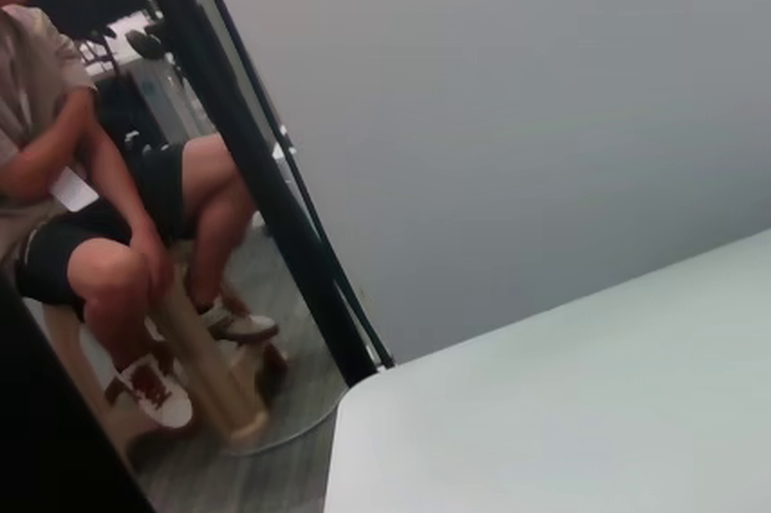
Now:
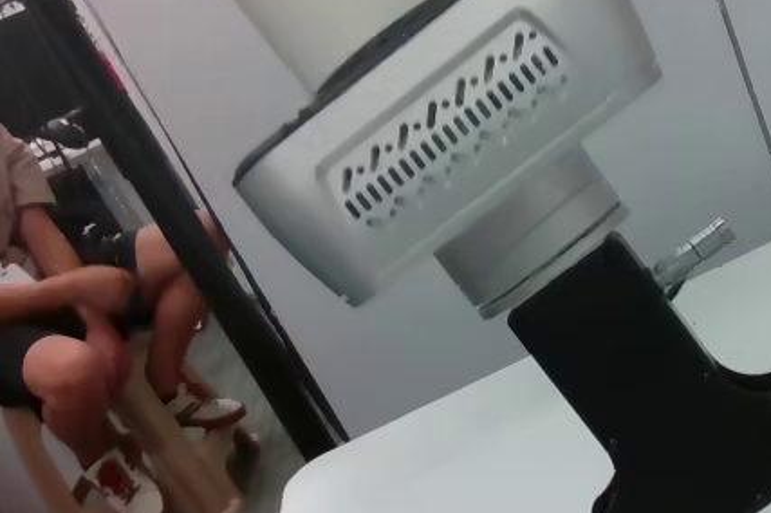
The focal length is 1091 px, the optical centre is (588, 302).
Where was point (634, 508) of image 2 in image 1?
moved
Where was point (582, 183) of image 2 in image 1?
moved
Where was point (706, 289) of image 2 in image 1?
[753, 251]
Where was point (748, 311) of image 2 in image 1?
out of view
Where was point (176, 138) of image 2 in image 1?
[256, 60]
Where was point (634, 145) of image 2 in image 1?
[694, 105]
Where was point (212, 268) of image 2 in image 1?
[271, 187]
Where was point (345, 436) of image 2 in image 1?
[391, 359]
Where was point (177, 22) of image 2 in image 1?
out of view
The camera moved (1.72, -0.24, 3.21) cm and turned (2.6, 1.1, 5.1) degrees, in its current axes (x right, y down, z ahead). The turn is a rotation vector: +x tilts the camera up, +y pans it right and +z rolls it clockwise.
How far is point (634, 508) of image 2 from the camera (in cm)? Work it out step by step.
Same point in image 1: it moved, so can't triangulate
Depth by eye ≈ 31.7 cm
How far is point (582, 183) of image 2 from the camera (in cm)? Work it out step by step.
Same point in image 1: it moved, so can't triangulate
Depth by eye ≈ 28.7 cm
